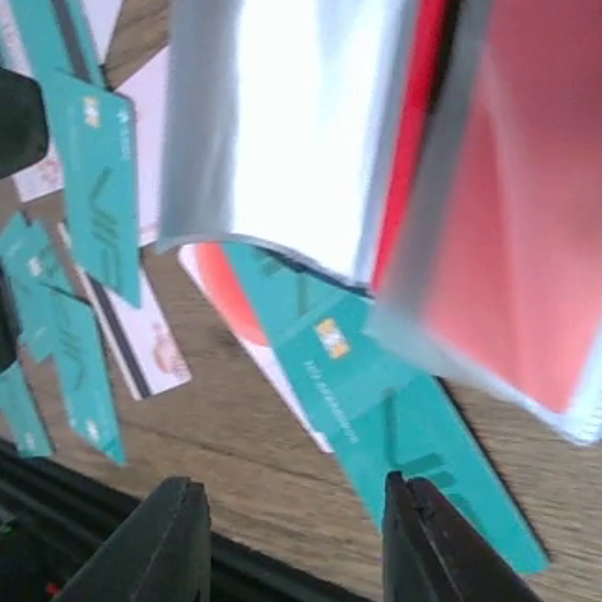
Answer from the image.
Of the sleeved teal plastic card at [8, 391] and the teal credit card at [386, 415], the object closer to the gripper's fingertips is the teal credit card.
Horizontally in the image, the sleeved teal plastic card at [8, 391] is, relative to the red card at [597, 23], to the left.
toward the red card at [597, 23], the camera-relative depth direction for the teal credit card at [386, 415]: closer
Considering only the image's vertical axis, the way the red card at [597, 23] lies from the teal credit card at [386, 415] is up.
